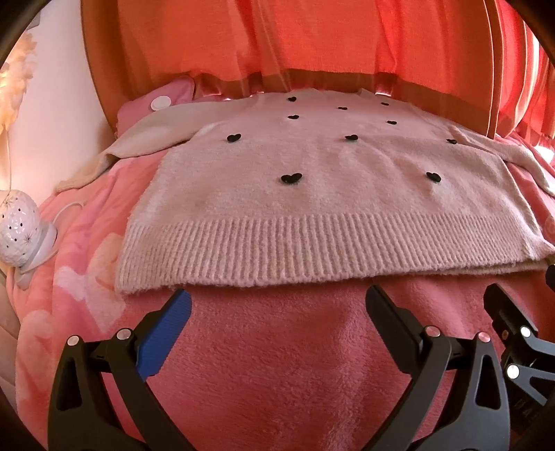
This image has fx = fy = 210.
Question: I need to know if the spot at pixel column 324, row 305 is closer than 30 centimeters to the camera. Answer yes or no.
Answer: yes

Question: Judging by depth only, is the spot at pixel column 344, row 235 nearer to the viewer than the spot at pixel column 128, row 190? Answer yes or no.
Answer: yes

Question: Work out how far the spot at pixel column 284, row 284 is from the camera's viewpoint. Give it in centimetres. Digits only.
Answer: 13.3

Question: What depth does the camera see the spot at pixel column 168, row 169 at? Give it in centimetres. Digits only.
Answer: 24.4

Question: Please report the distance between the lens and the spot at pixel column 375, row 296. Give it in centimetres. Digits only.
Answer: 9.4

